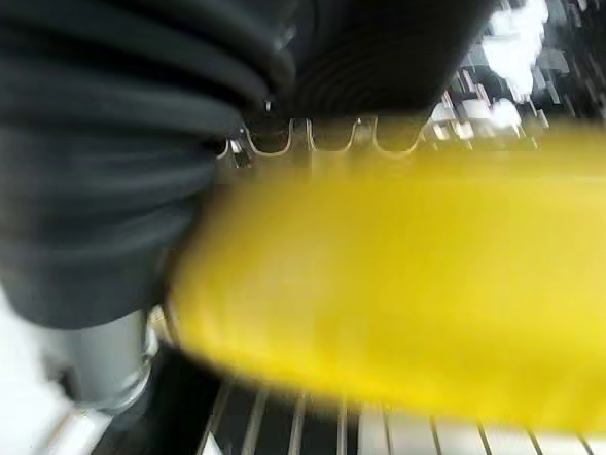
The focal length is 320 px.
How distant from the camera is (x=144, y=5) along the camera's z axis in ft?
0.125

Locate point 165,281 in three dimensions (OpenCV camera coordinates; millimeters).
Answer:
(-31, 12, 73)

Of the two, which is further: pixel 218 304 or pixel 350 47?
pixel 350 47

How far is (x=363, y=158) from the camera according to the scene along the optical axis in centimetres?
6.3

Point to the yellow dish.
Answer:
[415, 296]

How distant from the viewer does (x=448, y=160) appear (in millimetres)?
59

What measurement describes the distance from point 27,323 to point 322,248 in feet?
0.232

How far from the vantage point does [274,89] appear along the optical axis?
65mm

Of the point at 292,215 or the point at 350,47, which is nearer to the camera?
the point at 292,215

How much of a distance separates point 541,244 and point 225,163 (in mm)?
60

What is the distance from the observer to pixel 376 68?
5.26 inches

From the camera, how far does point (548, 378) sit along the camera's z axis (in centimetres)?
6.2

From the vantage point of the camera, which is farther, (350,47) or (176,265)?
(350,47)

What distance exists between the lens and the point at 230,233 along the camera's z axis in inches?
2.74

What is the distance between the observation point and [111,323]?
0.226 ft

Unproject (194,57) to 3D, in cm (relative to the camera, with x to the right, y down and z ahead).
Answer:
(-1.4, -2.2, 4.5)

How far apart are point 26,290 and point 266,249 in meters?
0.054

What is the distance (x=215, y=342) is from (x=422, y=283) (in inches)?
1.88
